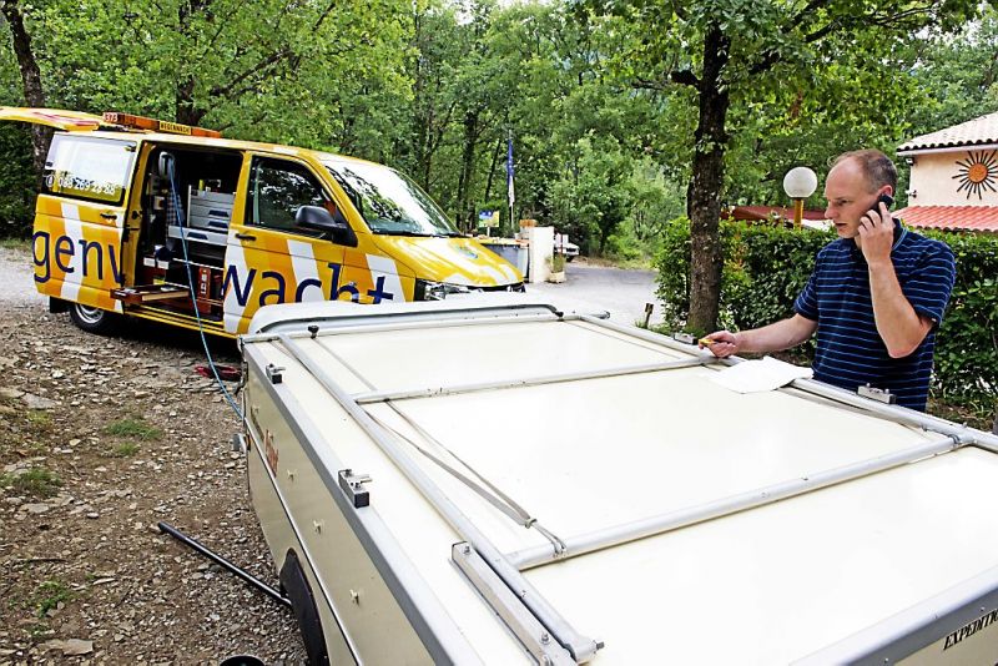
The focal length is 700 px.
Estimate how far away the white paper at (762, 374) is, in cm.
251.2
